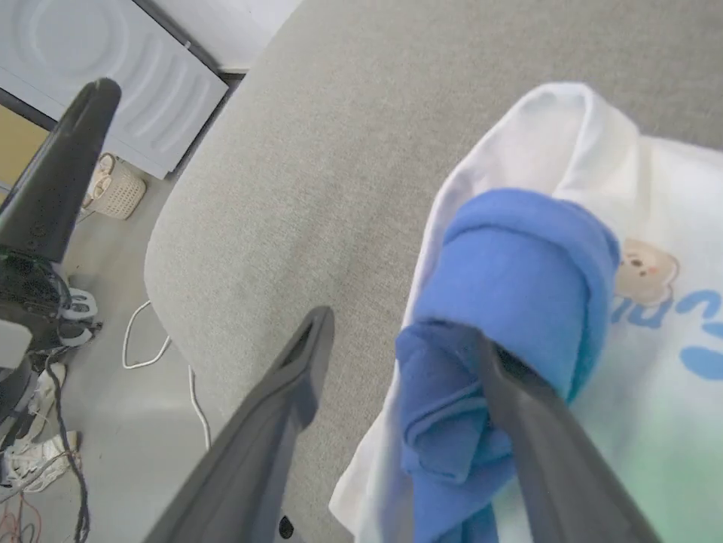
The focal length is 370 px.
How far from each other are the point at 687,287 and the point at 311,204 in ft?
0.692

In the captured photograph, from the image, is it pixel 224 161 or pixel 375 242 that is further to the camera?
pixel 224 161

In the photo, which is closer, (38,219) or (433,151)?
(38,219)

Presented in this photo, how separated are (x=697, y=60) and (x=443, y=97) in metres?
0.130

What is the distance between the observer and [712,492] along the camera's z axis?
0.101 m

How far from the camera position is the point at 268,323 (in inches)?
9.74

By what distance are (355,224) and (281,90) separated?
0.187 meters

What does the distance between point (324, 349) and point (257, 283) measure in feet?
0.593

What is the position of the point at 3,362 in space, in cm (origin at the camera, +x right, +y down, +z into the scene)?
(-14.7, 3.7, 16.4)

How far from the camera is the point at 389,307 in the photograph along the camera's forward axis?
19.6cm

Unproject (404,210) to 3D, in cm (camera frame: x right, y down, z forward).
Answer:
(2.4, -3.4, 21.0)

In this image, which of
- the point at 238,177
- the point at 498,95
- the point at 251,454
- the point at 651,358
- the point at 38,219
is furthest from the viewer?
the point at 238,177

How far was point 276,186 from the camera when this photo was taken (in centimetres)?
28.8

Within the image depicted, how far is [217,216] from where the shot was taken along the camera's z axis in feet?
1.060

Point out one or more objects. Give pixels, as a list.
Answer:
- blue sleeve (520, 272)
- small white basket (114, 189)
- white panel (75, 45)

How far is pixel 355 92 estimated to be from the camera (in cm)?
27.6

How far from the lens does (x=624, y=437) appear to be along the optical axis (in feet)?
0.393

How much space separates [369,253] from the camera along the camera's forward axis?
0.215 meters
